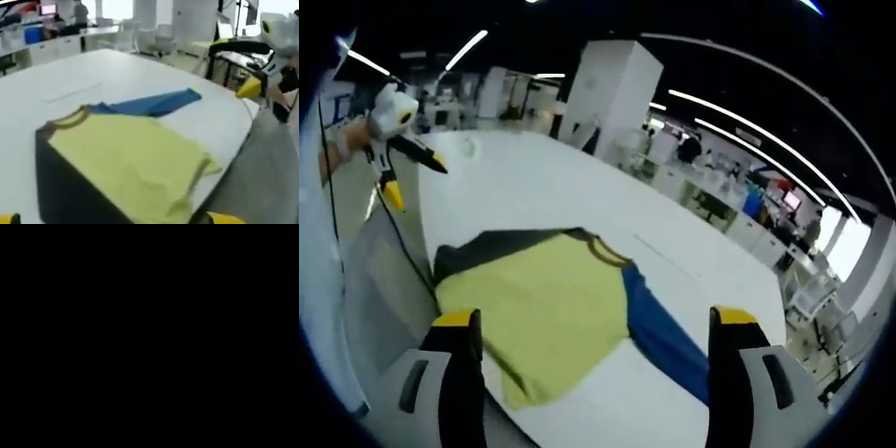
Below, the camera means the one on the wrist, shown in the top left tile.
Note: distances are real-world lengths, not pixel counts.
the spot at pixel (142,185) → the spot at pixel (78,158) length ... 153 millimetres
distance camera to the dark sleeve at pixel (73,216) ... 232 millimetres
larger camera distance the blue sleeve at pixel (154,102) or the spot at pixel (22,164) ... the blue sleeve at pixel (154,102)
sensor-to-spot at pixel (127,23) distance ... 2570 millimetres
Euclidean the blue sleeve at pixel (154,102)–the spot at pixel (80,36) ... 2367 millimetres
